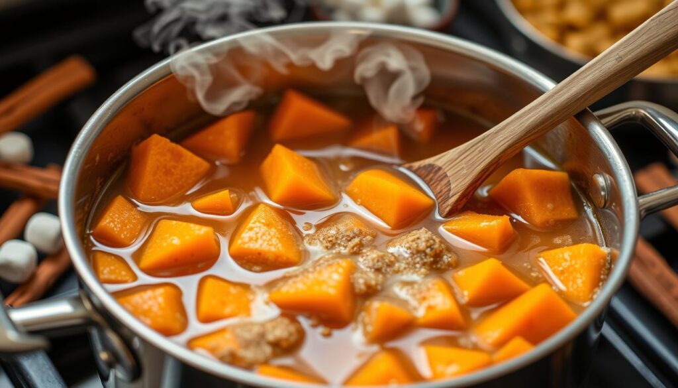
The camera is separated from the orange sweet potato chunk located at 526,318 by 40 cm.
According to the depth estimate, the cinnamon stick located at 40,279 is 48 cm from the camera.
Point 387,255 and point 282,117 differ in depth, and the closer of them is point 387,255.
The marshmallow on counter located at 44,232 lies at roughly 49 cm from the camera.
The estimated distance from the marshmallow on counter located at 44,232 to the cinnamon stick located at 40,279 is 2 cm.
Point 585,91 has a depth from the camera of 43 cm.
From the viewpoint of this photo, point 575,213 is 46 cm away.
